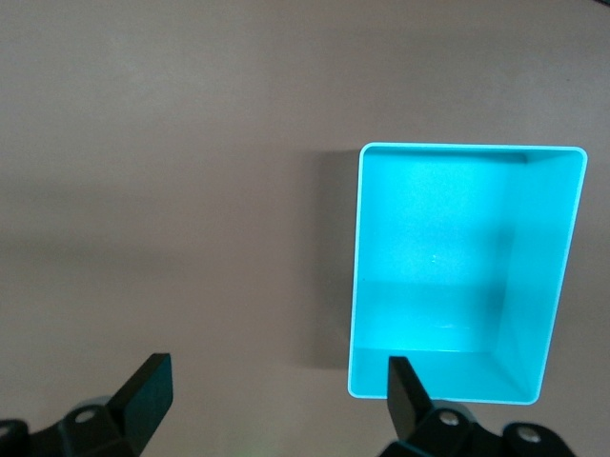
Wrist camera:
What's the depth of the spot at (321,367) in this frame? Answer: 0.579 metres
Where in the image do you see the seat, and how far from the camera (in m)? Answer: I can't see the seat here.
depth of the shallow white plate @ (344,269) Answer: I don't see any shallow white plate in this image.
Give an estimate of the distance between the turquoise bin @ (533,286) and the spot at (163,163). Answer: 0.510 metres
